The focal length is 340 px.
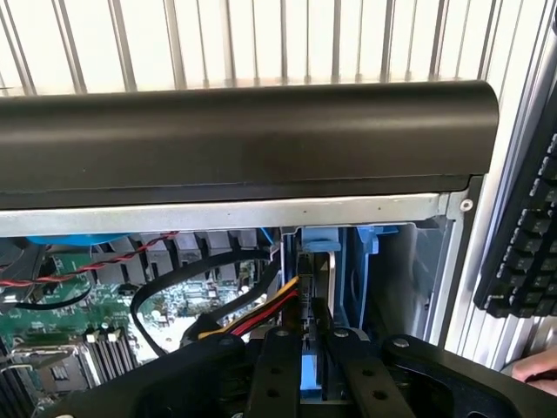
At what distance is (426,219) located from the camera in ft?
0.488

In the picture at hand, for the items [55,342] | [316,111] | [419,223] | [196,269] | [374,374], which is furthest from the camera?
[55,342]

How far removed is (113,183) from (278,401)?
0.092 m

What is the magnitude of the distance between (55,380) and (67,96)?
37.4 cm

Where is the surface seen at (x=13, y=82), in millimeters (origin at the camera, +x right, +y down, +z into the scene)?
(-208, -102, 266)

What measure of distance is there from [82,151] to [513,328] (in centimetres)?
46.1

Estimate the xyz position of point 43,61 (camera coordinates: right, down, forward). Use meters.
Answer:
(-0.180, -0.116, 0.260)

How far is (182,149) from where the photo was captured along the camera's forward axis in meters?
0.118

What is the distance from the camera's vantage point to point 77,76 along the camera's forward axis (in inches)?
10.44

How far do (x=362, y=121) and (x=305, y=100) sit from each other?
21 millimetres

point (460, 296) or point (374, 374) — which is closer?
point (374, 374)

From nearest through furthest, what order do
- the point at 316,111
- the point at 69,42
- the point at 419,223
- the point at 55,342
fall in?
the point at 316,111
the point at 419,223
the point at 69,42
the point at 55,342

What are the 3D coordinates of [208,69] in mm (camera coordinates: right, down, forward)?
(-55, -113, 269)

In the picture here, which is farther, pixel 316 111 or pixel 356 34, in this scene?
pixel 356 34

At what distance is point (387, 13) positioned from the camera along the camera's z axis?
258 mm

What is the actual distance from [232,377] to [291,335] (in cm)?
2.1

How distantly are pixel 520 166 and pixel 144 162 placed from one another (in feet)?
1.083

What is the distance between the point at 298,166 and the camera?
121mm

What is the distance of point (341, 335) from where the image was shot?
0.355ft

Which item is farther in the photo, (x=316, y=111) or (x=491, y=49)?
(x=491, y=49)

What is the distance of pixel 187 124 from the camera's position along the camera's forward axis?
0.117 m

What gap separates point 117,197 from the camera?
125 millimetres

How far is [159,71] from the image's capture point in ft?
0.876
